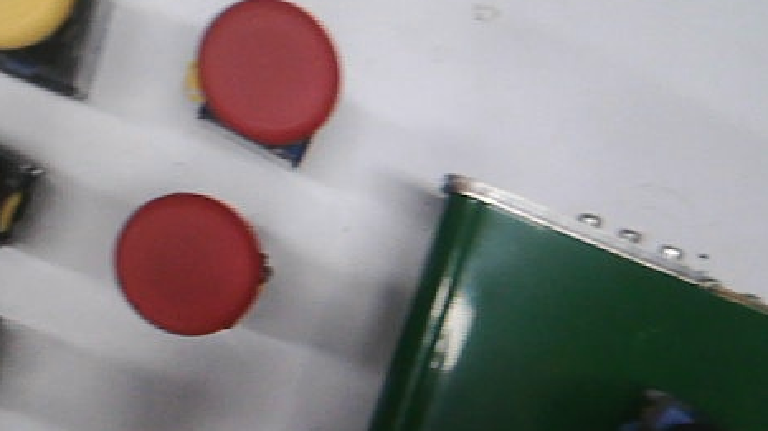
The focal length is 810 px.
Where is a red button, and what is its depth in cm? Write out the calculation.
Location: (268, 68)
Opposite edges: (199, 71), (337, 71)
Apparent span = 337 − 199 = 138 px
Real span ≈ 3.7 cm
Depth = focal length × real span ÷ apparent span = 810 × 3.7 ÷ 138 = 21.7 cm
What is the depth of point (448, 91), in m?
0.300
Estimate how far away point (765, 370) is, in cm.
25.3
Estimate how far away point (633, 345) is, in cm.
24.5
